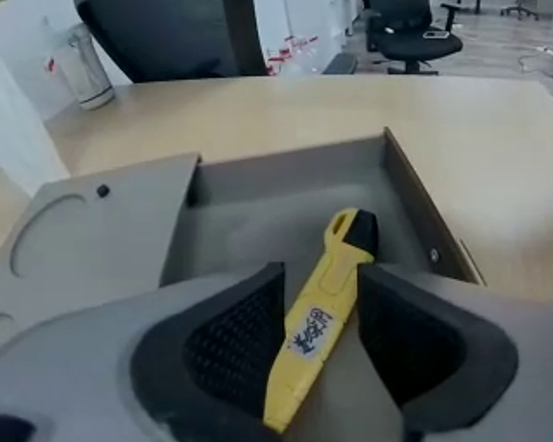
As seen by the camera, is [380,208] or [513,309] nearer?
[513,309]

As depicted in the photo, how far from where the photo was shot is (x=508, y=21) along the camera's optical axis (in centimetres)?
184.0

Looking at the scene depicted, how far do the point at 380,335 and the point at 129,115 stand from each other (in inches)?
19.45

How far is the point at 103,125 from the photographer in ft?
1.364

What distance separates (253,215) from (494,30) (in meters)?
3.522

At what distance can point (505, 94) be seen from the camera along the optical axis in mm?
215

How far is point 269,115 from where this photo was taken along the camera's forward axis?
0.308 meters

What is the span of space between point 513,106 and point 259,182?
0.293 m

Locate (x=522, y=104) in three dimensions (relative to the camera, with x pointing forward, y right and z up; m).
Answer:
(0.198, 0.281, 0.114)

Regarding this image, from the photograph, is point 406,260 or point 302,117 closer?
point 406,260

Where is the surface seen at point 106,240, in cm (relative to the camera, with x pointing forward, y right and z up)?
(17.1, -11.2, -1.8)

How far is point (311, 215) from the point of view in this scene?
202mm

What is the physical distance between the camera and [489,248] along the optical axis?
0.143 metres

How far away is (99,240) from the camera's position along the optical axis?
0.172 metres

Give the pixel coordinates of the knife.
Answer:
[311,335]

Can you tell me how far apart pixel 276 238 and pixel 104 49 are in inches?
26.64

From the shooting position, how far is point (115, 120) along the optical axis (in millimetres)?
420

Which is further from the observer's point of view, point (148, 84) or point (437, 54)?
point (437, 54)
